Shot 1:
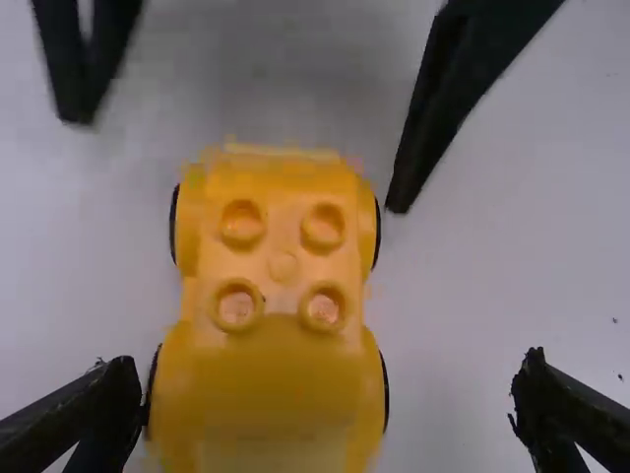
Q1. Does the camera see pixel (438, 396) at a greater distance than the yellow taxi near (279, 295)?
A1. yep

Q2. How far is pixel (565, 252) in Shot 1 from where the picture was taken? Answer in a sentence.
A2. Pixel (565, 252) in Shot 1 is at a depth of 15.7 centimeters.

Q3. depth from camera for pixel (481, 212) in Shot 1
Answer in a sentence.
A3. The camera depth at pixel (481, 212) in Shot 1 is 15.7 centimeters.

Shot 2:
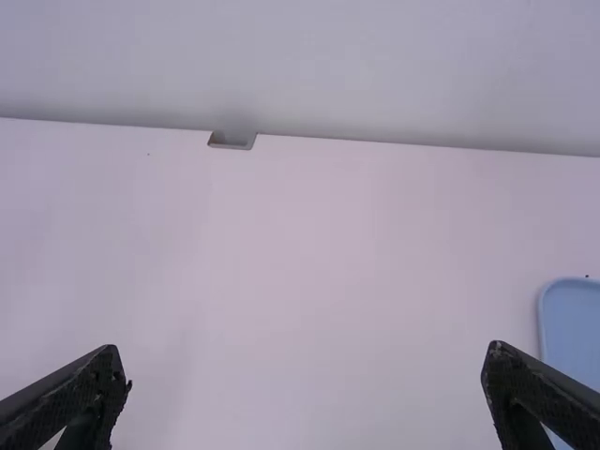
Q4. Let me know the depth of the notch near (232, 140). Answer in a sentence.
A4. Along the camera's viewing axis, the notch near (232, 140) is 52.0 centimeters out.

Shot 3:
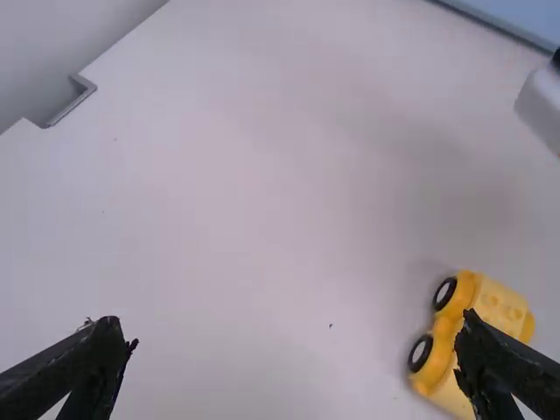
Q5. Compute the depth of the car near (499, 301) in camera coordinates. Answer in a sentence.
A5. From the lens, the car near (499, 301) is about 22.8 centimeters away.

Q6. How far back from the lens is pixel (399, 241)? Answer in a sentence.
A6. As far as I can tell, pixel (399, 241) is 28.5 centimeters from the camera.

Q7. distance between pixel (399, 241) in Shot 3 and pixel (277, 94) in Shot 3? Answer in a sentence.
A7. The segment joining pixel (399, 241) in Shot 3 and pixel (277, 94) in Shot 3 has a length of 18.7 centimeters.

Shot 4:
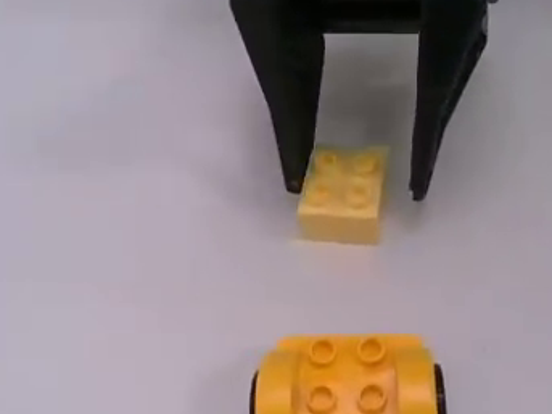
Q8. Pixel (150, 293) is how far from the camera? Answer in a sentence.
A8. The distance from the camera to pixel (150, 293) is 26.2 centimeters.

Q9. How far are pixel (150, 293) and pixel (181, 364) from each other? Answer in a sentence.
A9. From pixel (150, 293) to pixel (181, 364) it is 3.6 centimeters.

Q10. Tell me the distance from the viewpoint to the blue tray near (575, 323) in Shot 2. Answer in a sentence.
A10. Seen from the camera, the blue tray near (575, 323) in Shot 2 lies at a depth of 32.6 centimeters.

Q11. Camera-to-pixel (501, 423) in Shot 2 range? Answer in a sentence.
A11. The distance between the camera and pixel (501, 423) in Shot 2 comes out to 8.6 centimeters.

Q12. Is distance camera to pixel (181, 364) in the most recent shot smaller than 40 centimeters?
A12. yep

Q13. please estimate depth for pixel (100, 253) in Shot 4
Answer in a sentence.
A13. The camera sees pixel (100, 253) in Shot 4 at a depth of 27.9 centimeters.

